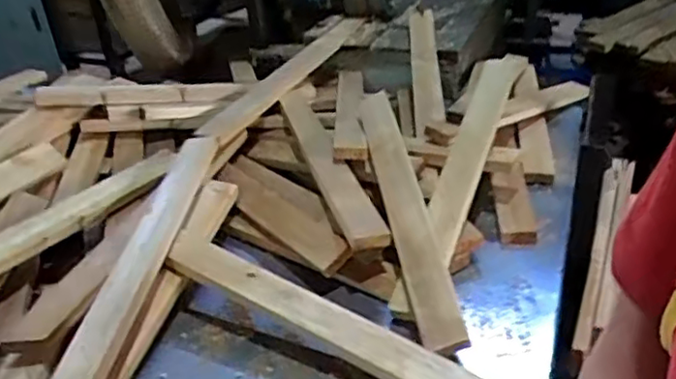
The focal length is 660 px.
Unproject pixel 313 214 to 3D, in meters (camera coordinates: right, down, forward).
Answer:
(-0.037, 0.037, 0.983)

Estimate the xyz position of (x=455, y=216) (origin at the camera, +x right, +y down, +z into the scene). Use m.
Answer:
(0.162, 0.037, 0.908)

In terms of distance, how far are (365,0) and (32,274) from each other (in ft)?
3.440

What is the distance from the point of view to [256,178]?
3.628 feet

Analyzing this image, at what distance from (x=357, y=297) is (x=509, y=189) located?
333 millimetres

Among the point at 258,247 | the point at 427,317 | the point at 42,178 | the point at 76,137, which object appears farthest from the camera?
the point at 76,137

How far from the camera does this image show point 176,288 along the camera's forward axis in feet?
2.858

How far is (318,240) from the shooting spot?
93.8cm

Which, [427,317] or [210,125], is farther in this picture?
[210,125]

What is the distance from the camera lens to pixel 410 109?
1.405m

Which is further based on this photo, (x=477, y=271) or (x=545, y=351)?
(x=477, y=271)

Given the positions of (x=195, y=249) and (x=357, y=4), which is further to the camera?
(x=357, y=4)

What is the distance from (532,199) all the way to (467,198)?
6.10 inches

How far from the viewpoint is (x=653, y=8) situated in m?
1.643

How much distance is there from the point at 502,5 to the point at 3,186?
52.09 inches

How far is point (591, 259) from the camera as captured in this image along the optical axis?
1038 mm

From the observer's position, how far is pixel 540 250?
92.9cm

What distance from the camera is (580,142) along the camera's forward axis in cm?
121.6

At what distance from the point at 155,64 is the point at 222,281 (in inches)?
60.17

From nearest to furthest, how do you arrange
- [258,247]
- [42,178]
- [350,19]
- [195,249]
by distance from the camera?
[195,249]
[258,247]
[42,178]
[350,19]

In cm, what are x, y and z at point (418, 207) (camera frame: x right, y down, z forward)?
(11.3, 2.5, 92.4)

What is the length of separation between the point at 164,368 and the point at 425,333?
31.6cm

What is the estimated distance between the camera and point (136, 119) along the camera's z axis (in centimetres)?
126.2
